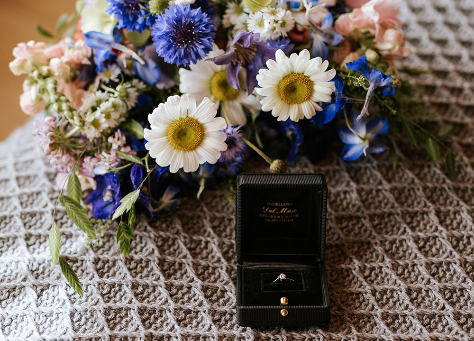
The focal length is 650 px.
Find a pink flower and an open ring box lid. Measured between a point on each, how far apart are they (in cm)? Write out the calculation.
Pink flower: pixel (28, 57), depth ≈ 43.9 cm
Open ring box lid: pixel (281, 250), depth ≈ 41.4 cm
Difference in the image plane ≈ 21.2 cm
Depth difference = 43.9 − 41.4 = 2.5 cm
Distance = √(difference in the image plane² + depth difference²) = √(21.2² + 2.5²) = 21.3 cm
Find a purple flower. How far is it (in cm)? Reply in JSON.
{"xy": [245, 59], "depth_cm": 40.5}
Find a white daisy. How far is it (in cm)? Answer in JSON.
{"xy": [185, 133], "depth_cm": 38.7}
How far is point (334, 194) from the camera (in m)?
0.459
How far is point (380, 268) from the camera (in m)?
0.417
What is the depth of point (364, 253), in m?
0.425
